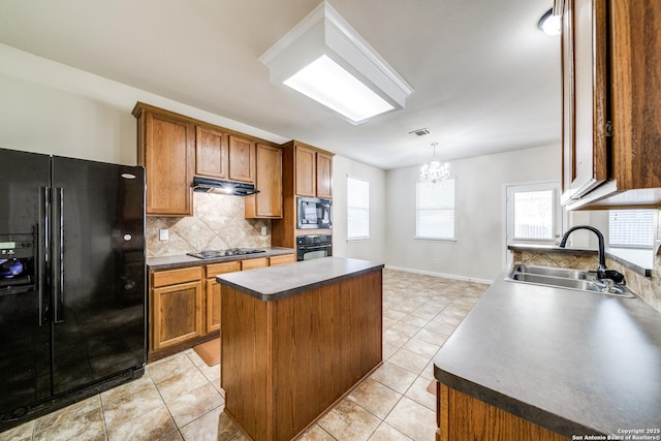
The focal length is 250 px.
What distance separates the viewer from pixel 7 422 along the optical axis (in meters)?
1.59

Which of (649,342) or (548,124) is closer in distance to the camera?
(649,342)

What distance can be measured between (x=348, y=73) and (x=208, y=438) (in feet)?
8.44

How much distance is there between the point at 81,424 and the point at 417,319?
10.6 feet

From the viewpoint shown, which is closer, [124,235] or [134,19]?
[134,19]

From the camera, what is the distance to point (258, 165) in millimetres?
3516

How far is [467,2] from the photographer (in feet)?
4.83

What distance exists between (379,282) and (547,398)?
1.65 metres

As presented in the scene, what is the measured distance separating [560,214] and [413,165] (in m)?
2.80

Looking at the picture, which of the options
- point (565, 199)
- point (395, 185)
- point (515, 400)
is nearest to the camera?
point (515, 400)

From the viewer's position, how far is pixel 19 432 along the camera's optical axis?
5.09ft

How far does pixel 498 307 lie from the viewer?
1.18 meters

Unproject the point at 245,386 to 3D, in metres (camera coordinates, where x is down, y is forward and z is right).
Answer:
(1.01, 1.51, -0.52)

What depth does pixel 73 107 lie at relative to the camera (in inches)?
94.3

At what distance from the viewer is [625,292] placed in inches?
53.4

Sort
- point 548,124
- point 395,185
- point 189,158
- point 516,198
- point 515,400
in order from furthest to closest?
point 395,185 → point 516,198 → point 548,124 → point 189,158 → point 515,400

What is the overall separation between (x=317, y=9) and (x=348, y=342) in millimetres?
2241

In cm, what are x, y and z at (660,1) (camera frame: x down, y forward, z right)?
(-39, 45, 59)

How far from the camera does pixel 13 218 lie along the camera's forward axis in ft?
5.31

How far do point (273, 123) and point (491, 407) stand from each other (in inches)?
132

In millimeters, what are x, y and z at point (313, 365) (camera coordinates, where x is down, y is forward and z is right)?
(929, 1593, -109)

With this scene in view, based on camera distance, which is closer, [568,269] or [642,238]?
[568,269]

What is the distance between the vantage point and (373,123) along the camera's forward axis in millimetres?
3340
